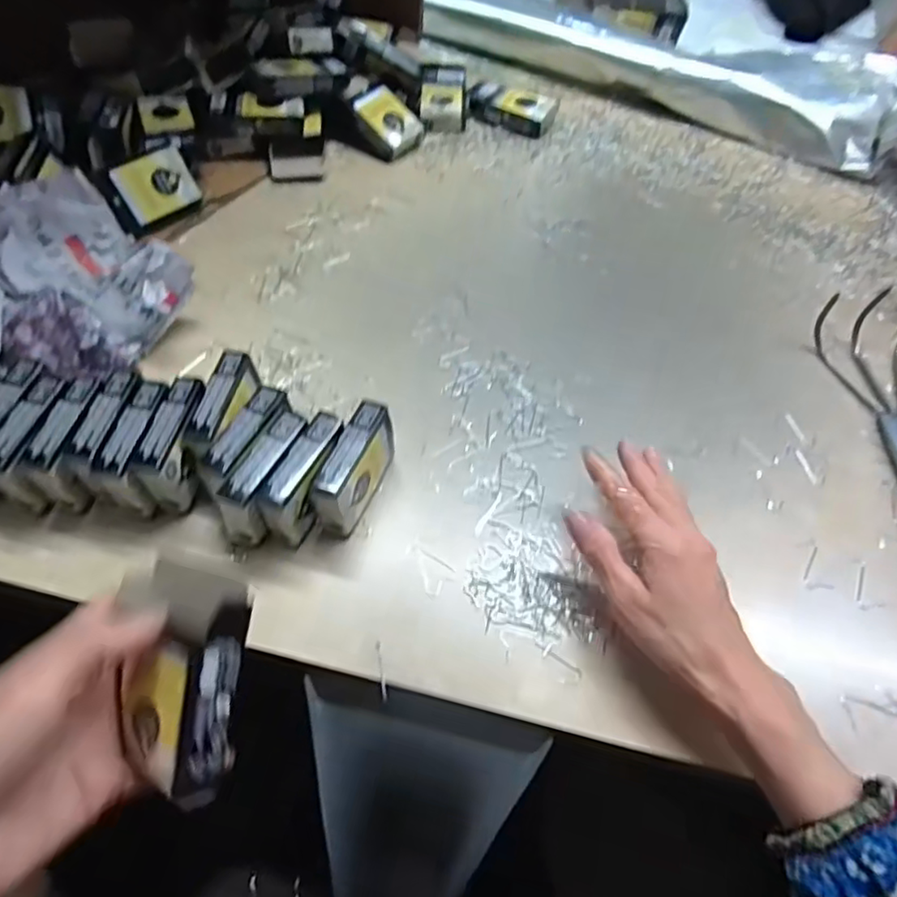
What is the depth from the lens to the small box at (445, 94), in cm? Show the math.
Edges: (442, 64), (442, 132)
True span across the line of sight ≈ 7.7 cm
Apparent span = 132 - 64 = 68 px
Focal length ≈ 620 px
Depth = focal length · true span / apparent span = 620 · 7.7 / 68 = 70.2 cm
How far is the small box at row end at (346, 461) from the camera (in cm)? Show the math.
Edges: (387, 408), (320, 526)
True span across the line of sight ≈ 9.0 cm
Apparent span = √((387 - 320)² + (526 - 408)²) = 136 px
Depth = focal length · true span / apparent span = 620 · 9.0 / 136 = 41.0 cm
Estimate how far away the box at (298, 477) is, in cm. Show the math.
Edges: (324, 411), (286, 543)
True span across the line of sight ≈ 9.0 cm
Apparent span = √((324 - 286)² + (543 - 411)²) = 137 px
Depth = focal length · true span / apparent span = 620 · 9.0 / 137 = 40.7 cm
